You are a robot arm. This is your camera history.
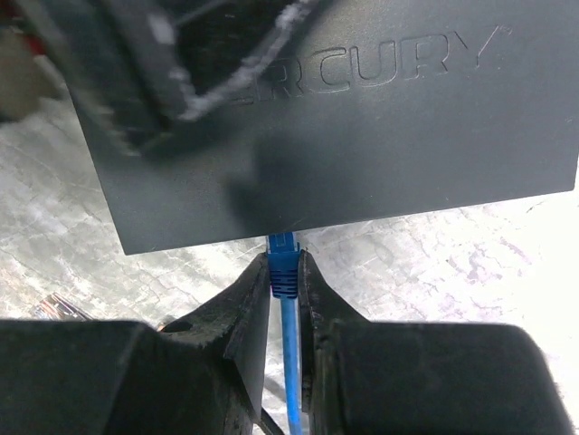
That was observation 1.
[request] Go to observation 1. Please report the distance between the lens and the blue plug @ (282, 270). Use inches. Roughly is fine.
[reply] It's 6 inches away.
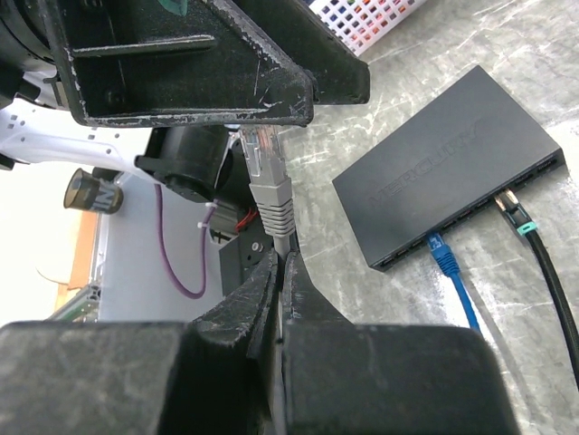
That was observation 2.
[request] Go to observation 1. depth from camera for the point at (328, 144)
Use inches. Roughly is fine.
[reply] 4 inches from the camera.
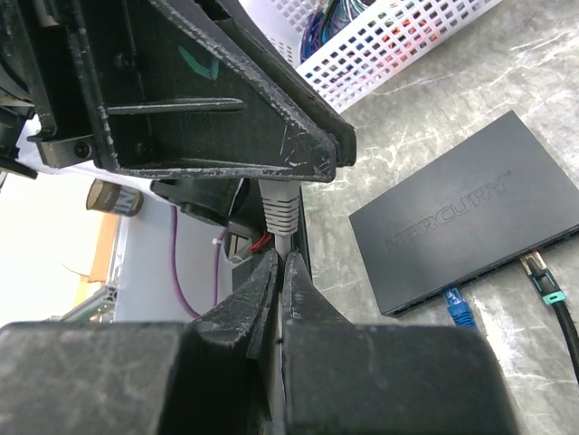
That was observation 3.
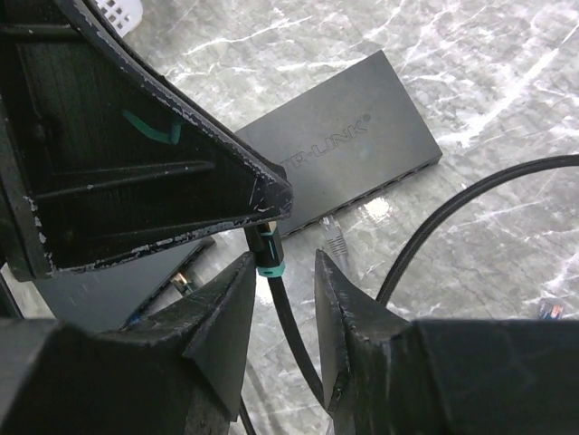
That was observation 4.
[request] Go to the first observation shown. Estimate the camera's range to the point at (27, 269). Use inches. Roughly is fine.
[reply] Roughly 6 inches.
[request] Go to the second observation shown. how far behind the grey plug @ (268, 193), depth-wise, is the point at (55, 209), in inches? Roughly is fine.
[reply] By about 47 inches.
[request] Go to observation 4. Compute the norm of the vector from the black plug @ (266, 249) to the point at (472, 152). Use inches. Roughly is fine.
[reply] That's roughly 9 inches.
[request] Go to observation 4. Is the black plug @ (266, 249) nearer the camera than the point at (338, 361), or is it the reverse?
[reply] The point at (338, 361) is closest.
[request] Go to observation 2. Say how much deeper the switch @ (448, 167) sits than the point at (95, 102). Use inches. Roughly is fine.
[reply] Roughly 6 inches.
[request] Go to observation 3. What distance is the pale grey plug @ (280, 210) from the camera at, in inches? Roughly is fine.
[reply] Roughly 5 inches.
